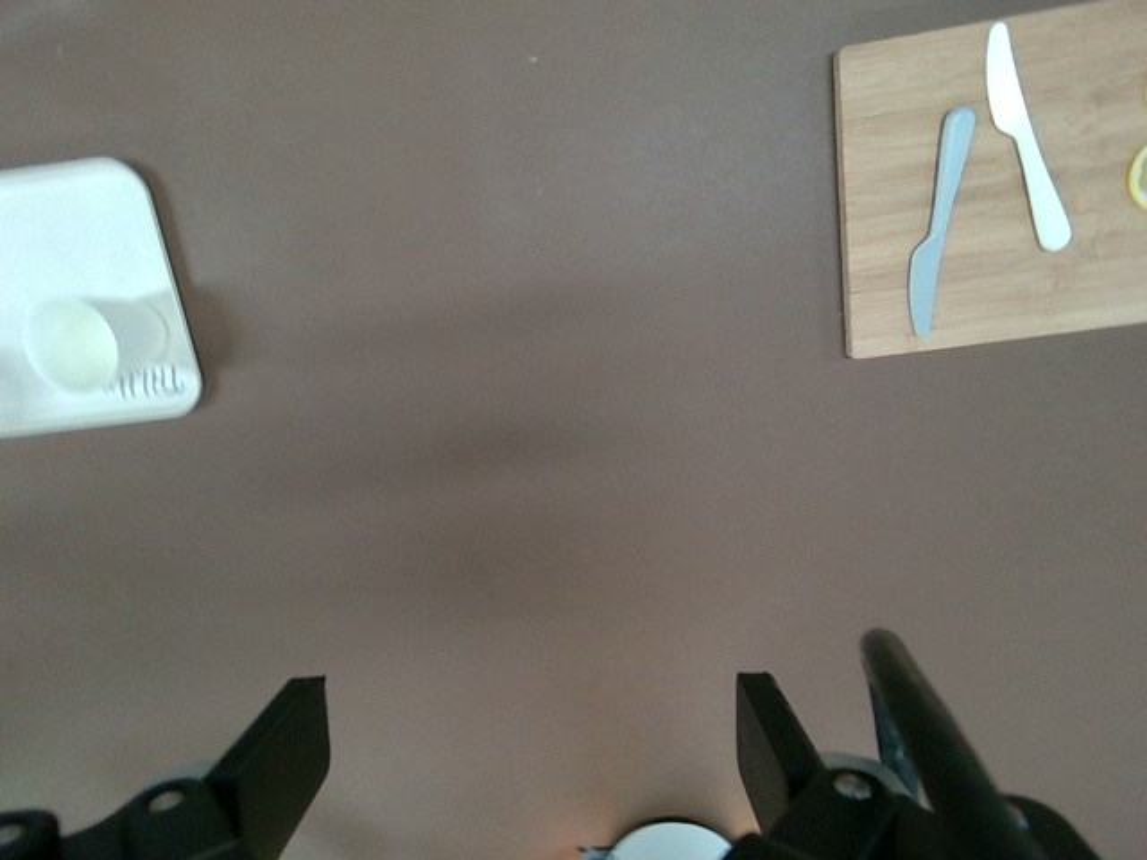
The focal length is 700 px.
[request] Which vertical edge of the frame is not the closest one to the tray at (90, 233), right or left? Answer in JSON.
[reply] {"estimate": "right"}
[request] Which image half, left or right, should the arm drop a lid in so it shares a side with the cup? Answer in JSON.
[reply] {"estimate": "left"}
